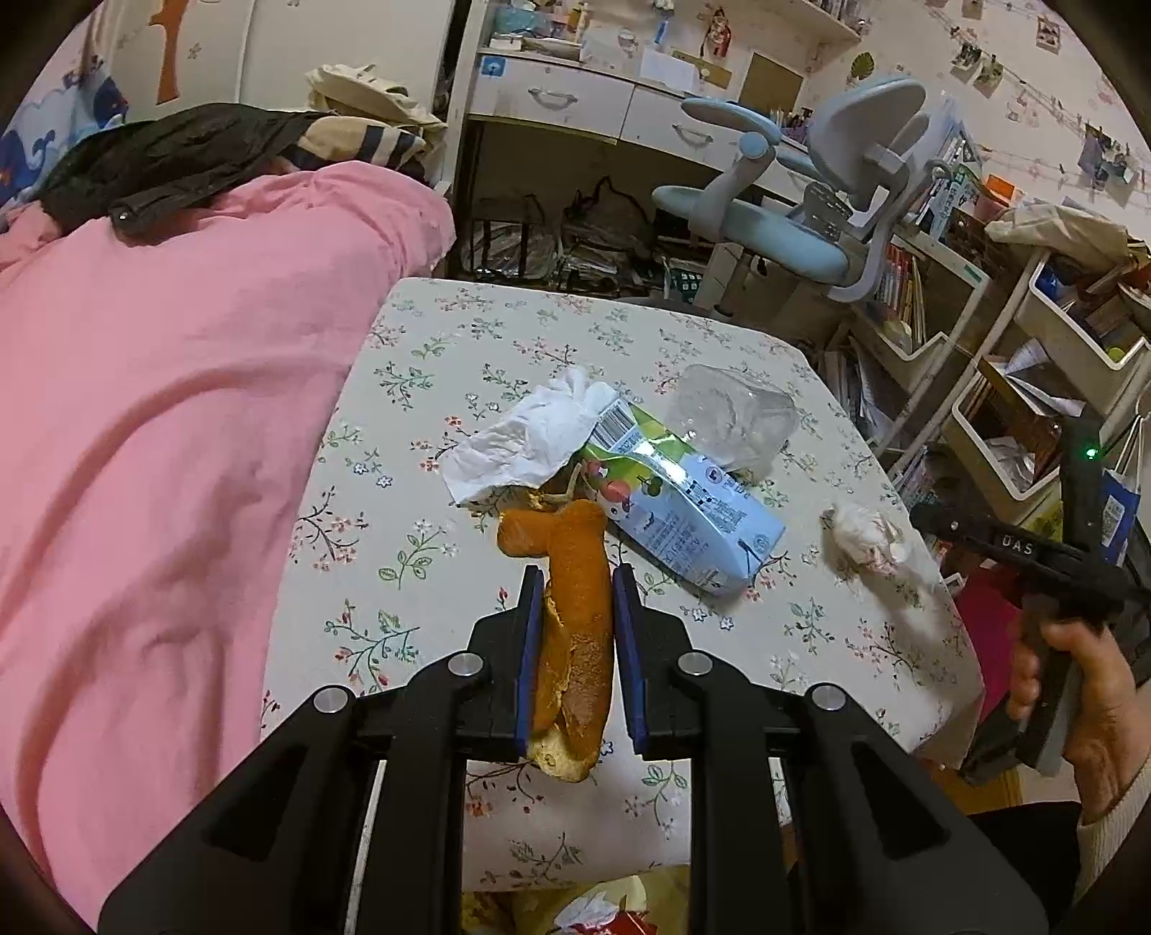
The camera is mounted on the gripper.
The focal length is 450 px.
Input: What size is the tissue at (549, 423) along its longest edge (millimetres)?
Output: 114 mm.
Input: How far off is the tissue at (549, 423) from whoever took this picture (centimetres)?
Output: 24.1 cm.
